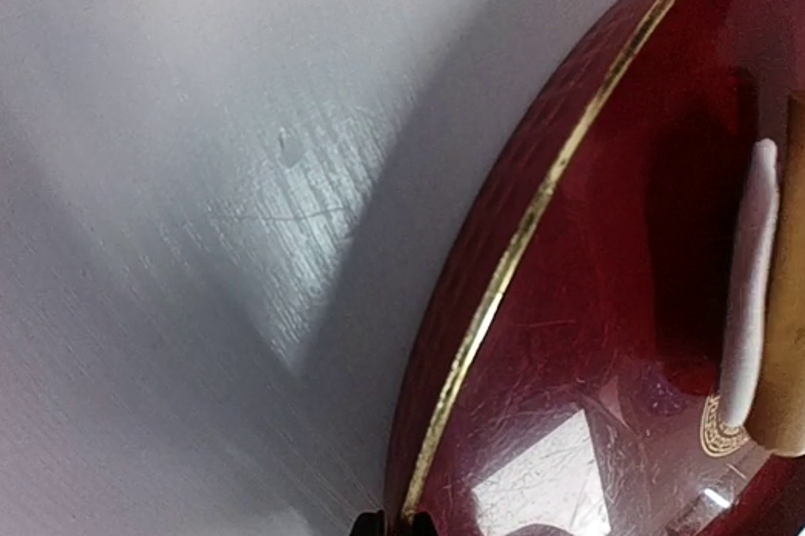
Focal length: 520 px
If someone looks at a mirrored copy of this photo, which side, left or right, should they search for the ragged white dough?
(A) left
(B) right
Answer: (A)
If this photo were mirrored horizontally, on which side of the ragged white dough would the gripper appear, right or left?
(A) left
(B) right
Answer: (B)
